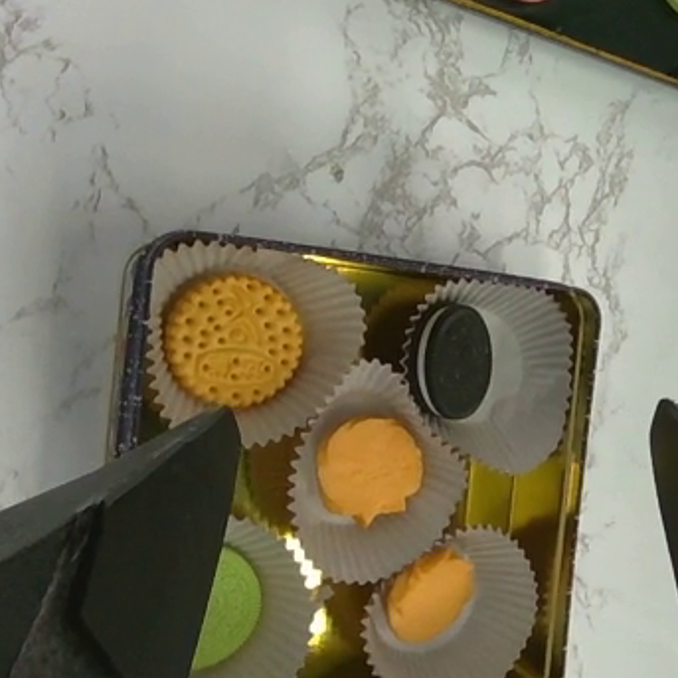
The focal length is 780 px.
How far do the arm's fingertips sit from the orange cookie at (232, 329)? Roughly 5.7 inches
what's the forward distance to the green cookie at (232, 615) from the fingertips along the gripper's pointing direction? Roughly 0.6 inches
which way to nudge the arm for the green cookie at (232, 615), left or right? Left
